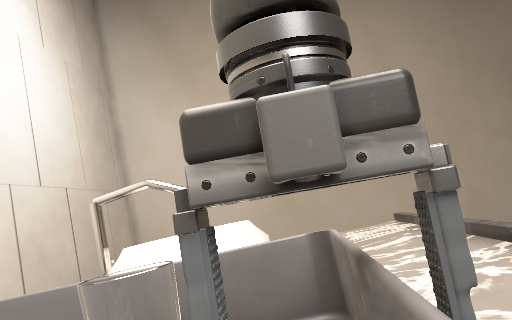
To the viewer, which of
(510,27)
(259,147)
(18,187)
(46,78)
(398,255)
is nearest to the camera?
(259,147)

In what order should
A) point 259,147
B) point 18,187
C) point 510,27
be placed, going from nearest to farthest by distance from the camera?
point 259,147 < point 18,187 < point 510,27

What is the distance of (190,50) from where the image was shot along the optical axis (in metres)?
2.234

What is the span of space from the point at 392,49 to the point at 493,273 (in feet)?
6.182

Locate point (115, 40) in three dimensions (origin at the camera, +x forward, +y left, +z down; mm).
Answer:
(2293, 819, -696)

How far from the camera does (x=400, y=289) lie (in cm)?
11.4

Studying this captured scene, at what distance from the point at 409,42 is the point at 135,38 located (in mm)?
1530

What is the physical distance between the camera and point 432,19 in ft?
6.890

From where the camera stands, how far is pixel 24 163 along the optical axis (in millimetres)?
1405

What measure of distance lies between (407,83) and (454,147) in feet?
6.799

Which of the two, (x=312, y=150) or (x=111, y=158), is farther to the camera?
(x=111, y=158)

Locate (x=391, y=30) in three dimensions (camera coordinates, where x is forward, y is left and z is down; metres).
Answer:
(2.118, -0.730, -0.697)

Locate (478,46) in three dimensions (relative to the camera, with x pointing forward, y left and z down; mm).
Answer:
(2058, -1164, -594)

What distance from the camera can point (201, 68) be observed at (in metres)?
2.215

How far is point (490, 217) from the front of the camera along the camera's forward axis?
6.438 ft

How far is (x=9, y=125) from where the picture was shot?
1.374 m

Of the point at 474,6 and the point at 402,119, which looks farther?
the point at 474,6

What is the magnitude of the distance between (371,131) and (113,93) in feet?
7.499

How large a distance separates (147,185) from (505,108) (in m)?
1.845

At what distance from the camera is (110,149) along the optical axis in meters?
2.112

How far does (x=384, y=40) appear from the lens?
2.117 m

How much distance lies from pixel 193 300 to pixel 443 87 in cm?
216.9
